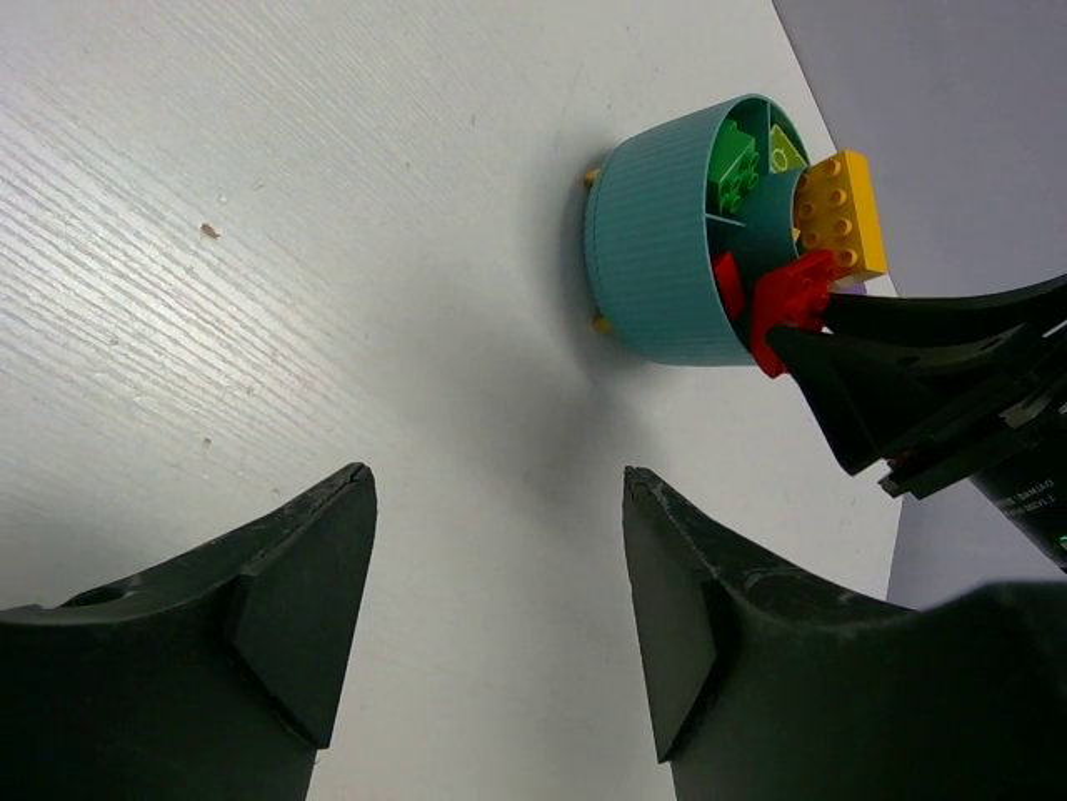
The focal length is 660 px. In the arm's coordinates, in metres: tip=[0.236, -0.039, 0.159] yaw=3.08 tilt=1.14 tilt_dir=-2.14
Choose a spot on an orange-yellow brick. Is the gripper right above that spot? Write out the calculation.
Orange-yellow brick: at (836, 212)
Going straight down, the gripper lands at: (229, 459)
Error right in the picture ≈ 0.242 m
Error up in the picture ≈ 0.121 m
Picture right, in the arm's axes = (cos(yaw), sin(yaw)) = (cos(3.08), sin(3.08)) = (-0.998, 0.062)
Picture up, in the arm's axes = (-sin(yaw), cos(yaw)) = (-0.062, -0.998)
Move = error right * picture right + error up * picture up = 0.242 * (-0.998, 0.062) + 0.121 * (-0.062, -0.998) = (-0.249, -0.106) m
Goal = tip + move = (0.236, -0.039) + (-0.249, -0.106) = (-0.013, -0.145) m
Length of the move = sqrt((-0.249)^2 + (-0.106)^2) = 0.271 m
Lined up (within 0.02 m)? 0.271 >= 0.02, so no
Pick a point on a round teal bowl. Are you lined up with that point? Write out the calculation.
Round teal bowl: at (654, 232)
Going straight down, the gripper lands at: (229, 459)
Error right in the picture ≈ 0.180 m
Error up in the picture ≈ 0.111 m
Picture right, in the arm's axes = (cos(yaw), sin(yaw)) = (cos(3.08), sin(3.08)) = (-0.998, 0.062)
Picture up, in the arm's axes = (-sin(yaw), cos(yaw)) = (-0.062, -0.998)
Move = error right * picture right + error up * picture up = 0.180 * (-0.998, 0.062) + 0.111 * (-0.062, -0.998) = (-0.187, -0.100) m
Goal = tip + move = (0.236, -0.039) + (-0.187, -0.100) = (0.049, -0.139) m
Length of the move = sqrt((-0.187)^2 + (-0.100)^2) = 0.212 m
Lined up (within 0.02 m)? 0.212 >= 0.02, so no
